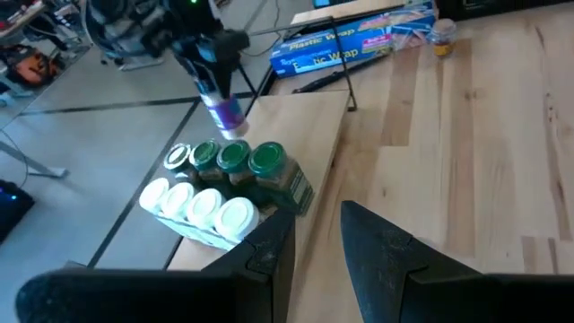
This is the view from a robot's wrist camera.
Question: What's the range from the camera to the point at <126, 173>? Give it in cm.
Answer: 218.6 cm

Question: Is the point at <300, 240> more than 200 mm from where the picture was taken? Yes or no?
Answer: yes

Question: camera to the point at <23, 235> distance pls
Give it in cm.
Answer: 220.1 cm

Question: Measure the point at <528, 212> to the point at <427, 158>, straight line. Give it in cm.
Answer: 13.4 cm

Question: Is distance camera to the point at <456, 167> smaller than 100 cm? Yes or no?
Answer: yes

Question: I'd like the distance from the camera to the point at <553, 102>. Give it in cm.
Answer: 40.1 cm

